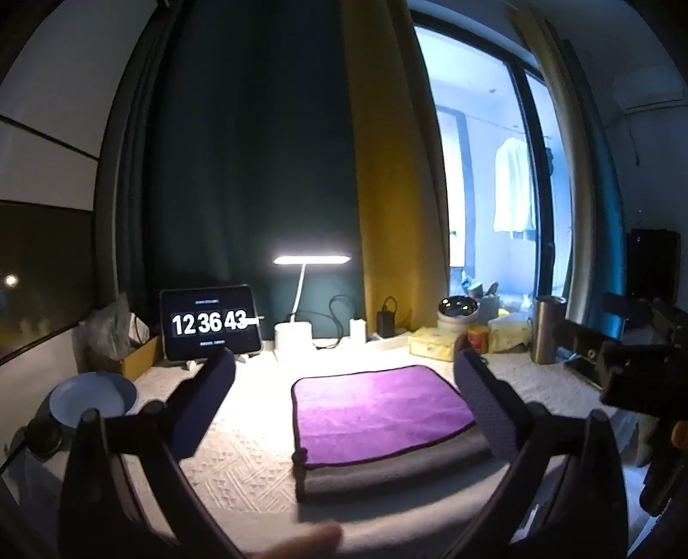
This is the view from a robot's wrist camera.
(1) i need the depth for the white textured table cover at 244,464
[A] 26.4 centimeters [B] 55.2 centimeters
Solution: [A]
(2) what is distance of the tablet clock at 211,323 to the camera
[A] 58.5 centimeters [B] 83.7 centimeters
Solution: [A]
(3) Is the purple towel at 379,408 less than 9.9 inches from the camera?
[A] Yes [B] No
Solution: [B]
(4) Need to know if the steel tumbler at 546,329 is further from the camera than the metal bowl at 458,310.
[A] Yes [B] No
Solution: [B]
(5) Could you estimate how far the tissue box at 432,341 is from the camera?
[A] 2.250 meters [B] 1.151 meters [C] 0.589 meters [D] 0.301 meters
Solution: [C]
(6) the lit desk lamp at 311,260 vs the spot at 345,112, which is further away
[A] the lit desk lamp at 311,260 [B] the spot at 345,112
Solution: [B]
